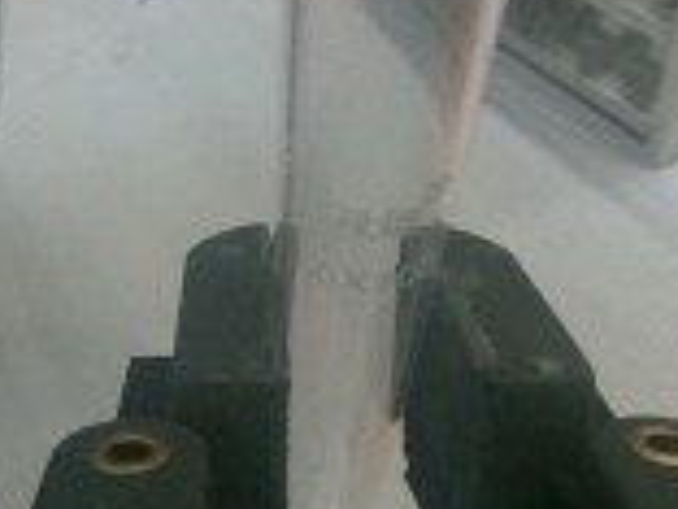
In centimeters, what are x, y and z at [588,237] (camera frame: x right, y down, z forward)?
(6.9, -0.4, 27.1)

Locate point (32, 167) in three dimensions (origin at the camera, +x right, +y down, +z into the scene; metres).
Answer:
(-0.102, -0.029, 0.310)

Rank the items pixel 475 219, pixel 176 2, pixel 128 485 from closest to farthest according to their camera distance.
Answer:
pixel 128 485 < pixel 475 219 < pixel 176 2

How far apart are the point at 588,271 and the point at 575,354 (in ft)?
0.61

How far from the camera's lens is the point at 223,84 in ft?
1.10

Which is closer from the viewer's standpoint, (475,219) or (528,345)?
(528,345)

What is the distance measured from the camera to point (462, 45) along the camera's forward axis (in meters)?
0.07

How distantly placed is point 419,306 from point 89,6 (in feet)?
1.07

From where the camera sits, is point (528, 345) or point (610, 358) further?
point (610, 358)

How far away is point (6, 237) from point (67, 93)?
72 millimetres

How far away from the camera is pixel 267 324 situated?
84mm

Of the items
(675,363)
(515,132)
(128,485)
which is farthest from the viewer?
(515,132)

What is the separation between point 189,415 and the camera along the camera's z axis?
0.249 feet

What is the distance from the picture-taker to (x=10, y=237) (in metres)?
0.29

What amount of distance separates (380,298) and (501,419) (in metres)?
0.01

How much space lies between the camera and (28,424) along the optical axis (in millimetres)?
237

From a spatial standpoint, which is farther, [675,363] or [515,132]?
[515,132]

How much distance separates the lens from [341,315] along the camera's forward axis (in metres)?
0.09

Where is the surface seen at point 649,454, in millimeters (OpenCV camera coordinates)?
(24, 15, 73)

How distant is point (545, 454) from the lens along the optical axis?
3.10 inches

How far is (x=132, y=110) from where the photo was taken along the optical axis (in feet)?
1.07

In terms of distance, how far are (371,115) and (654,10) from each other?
0.714 ft

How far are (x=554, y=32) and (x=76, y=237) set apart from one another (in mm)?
162
